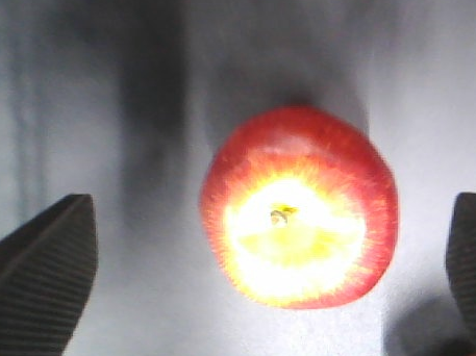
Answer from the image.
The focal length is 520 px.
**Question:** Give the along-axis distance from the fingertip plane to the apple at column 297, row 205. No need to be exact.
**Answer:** 0.04 m

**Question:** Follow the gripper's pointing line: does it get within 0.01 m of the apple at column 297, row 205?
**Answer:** no

